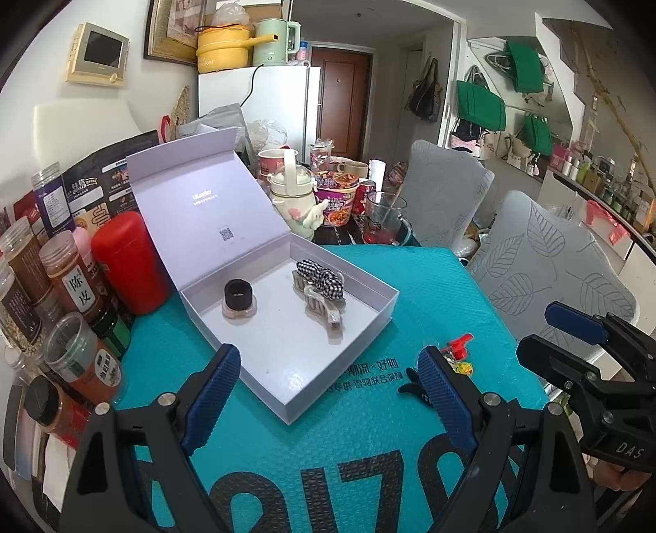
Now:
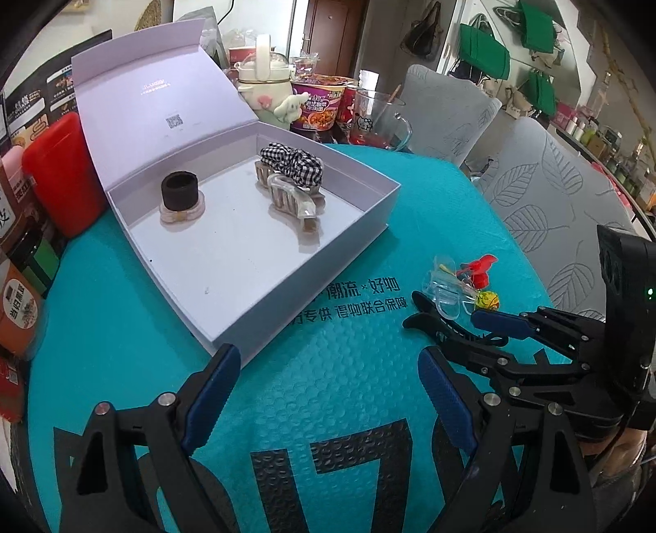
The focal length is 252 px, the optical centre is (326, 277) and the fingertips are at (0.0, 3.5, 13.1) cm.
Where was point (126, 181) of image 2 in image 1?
[195, 283]
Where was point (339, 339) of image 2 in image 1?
[356, 401]
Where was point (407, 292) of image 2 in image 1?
[403, 368]
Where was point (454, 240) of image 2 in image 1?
[444, 321]
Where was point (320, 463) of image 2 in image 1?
[344, 475]
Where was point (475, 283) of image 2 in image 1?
[456, 356]
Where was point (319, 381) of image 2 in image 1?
[343, 426]
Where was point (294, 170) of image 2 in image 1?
[323, 286]
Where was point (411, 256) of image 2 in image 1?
[408, 340]
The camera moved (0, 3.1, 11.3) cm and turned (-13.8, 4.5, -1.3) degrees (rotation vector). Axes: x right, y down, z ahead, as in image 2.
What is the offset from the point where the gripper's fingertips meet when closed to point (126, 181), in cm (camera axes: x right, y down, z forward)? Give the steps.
Same point in image 1: (195, 283)
Lens distortion: too large to triangulate
Estimated depth ≈ 18.8 cm
Right of the camera ≈ -21.0 cm
Down from the camera ≈ -10.2 cm
From the fingertips = (right, down, depth) − fingertips = (-21.0, -10.2, 18.8) − (0.0, 3.5, 13.1) = (-21.0, -13.7, 5.7) cm
Between the fingers? no
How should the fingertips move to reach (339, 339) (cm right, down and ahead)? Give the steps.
Same point in image 1: (356, 401)
Lens distortion: small
Without the rotation = (356, 401) rotated by (13.8, -4.5, 1.3) degrees = (332, 332)
Disparity in x = 332 − 339 = -7 px, too small to triangulate
Estimated depth ≈ 18.7 cm
Right of the camera = (x − centre x) × depth ÷ focal length = (339 − 326) × 18.7 ÷ 252 = 1.0 cm
Down from the camera = (y − centre y) × depth ÷ focal length = (339 − 277) × 18.7 ÷ 252 = 4.6 cm
From the fingertips = (right, down, depth) − fingertips = (1.0, 4.6, 18.7) − (0.0, 3.5, 13.1) = (1.0, 1.1, 5.6) cm
Between the fingers? no
